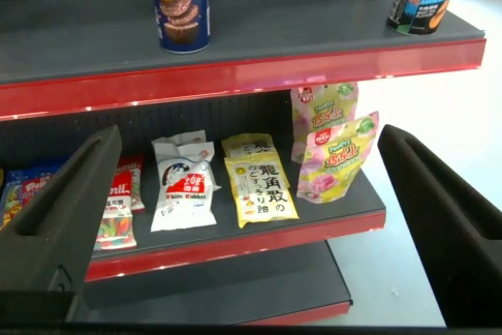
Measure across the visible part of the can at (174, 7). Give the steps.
True size ≈ 6.1 cm
Edge pixels: (155, 9), (208, 6)
Apparent size = √((208 - 155)² + (9 - 6)²) = 53 px
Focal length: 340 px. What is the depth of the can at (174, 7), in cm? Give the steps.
Depth = focal length × true size / apparent size = 340 × 6.1 / 53 = 39.1 cm
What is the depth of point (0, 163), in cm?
84.9
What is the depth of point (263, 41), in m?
0.44
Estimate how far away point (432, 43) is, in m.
0.44
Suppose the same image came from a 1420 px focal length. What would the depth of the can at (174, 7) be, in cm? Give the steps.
Depth = focal length × true size / apparent size = 1420 × 6.1 / 53 = 163.4 cm
